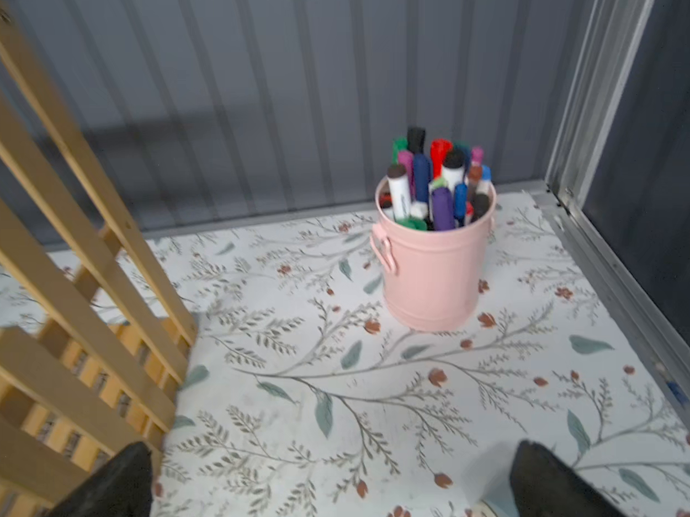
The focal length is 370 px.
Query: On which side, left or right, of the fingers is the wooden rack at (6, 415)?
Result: left
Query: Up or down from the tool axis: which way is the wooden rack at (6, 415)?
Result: down
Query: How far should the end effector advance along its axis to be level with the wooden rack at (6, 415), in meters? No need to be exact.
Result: 0.07 meters
